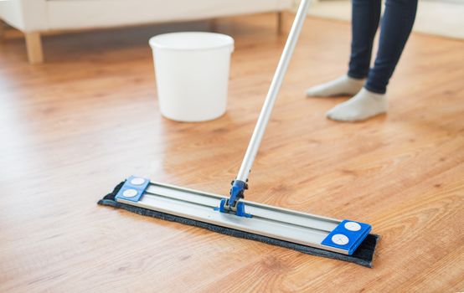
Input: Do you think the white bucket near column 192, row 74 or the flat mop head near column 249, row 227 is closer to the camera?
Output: flat mop head
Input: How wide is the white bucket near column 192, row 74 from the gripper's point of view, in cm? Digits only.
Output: 26
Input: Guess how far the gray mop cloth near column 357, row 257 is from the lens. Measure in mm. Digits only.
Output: 1496
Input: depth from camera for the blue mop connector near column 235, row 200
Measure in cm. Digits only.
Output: 157
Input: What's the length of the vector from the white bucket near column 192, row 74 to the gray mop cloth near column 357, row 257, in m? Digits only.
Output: 0.83
